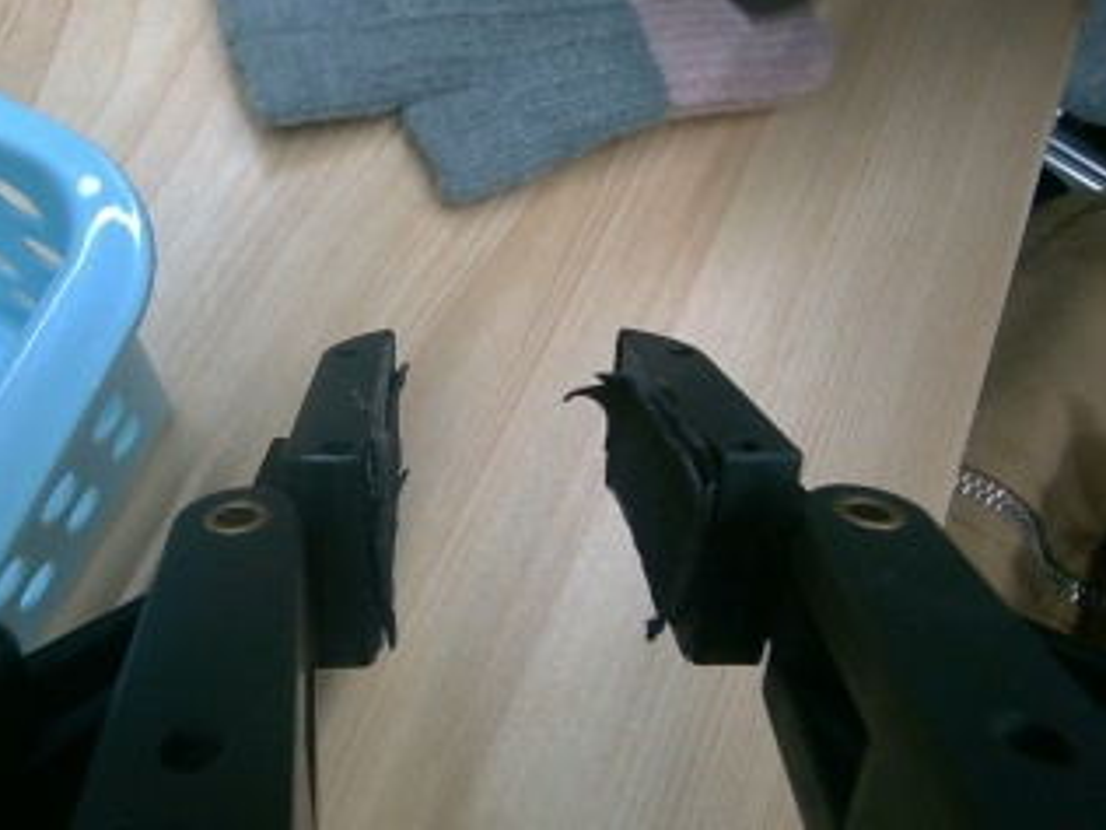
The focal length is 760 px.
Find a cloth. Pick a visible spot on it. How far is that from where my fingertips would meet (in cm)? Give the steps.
Where the fingertips would meet: pixel (489, 377), depth ≈ 10.8 cm
Cloth: pixel (519, 75), depth ≈ 19.9 cm
Forward = object depth − fingertip depth = 19.9 − 10.8 = 9.1 cm
Right of the fingertips ≈ 1.2 cm
Down from the fingertips ≈ -8.3 cm
Distance = √(forward² + right² + down²) = √(9.1² + 1.2² + (-8.3)²) = 12.4 cm
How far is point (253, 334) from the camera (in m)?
0.17
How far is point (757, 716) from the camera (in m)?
0.17
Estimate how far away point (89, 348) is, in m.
0.08
